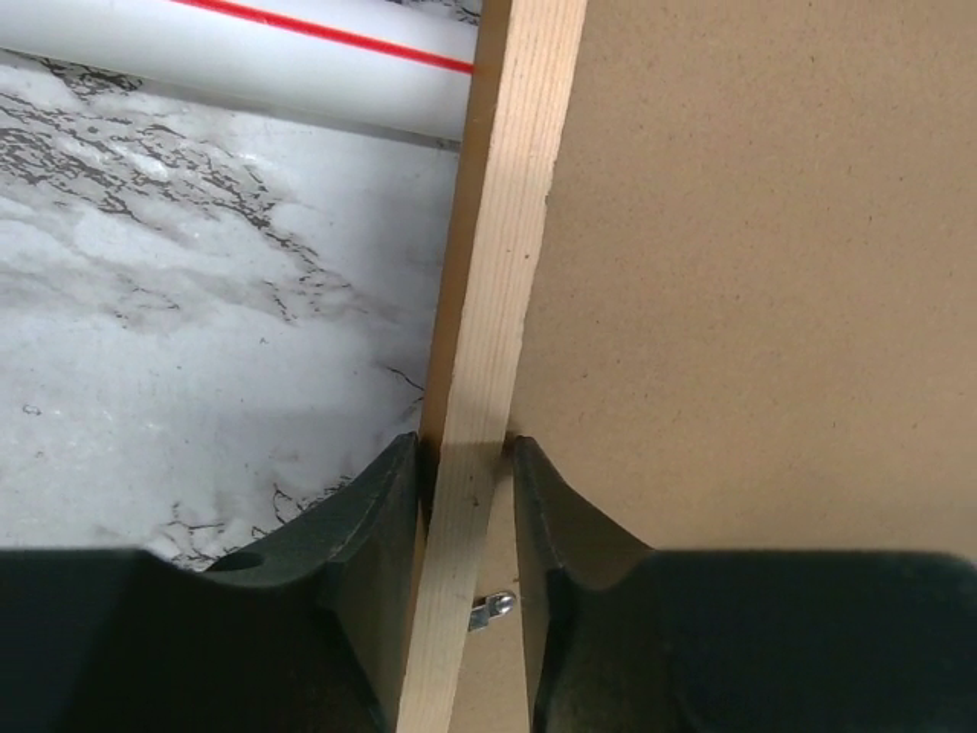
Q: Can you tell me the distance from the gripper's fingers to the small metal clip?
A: 50mm.
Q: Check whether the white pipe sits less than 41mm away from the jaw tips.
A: No.
